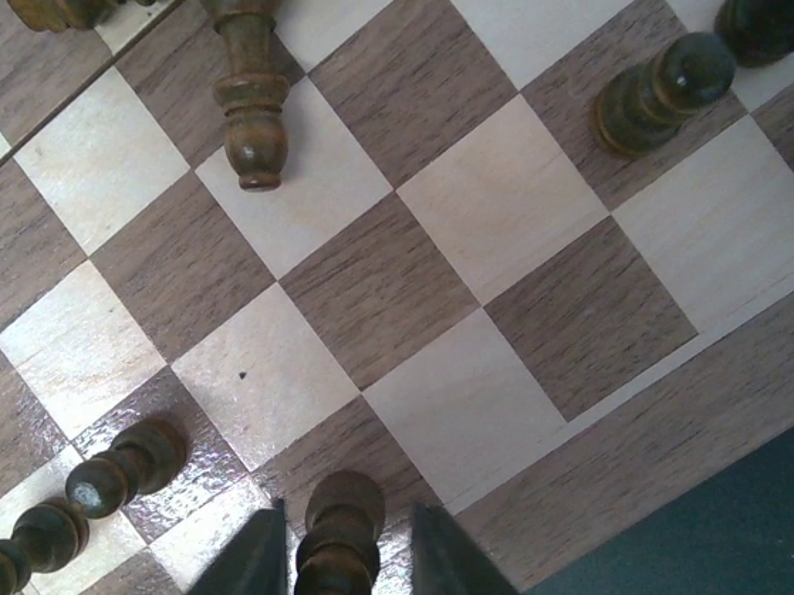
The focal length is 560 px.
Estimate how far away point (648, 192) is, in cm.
10.7
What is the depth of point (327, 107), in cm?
11.3
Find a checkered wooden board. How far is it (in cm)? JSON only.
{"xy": [460, 283], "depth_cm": 11.3}
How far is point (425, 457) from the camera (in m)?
0.118
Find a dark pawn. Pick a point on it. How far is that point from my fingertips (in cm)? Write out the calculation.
Where the fingertips would meet: at (349, 535), depth ≈ 9.6 cm
Dark pawn: at (641, 110), depth ≈ 9.2 cm
Forward = object depth - fingertip depth = 9.2 - 9.6 = -0.4 cm
Right of the fingertips ≈ 4.8 cm
Down from the fingertips ≈ -7.2 cm
Total distance = √(forward² + right² + down²) = √((-0.4)² + 4.8² + (-7.2)²) = 8.7 cm
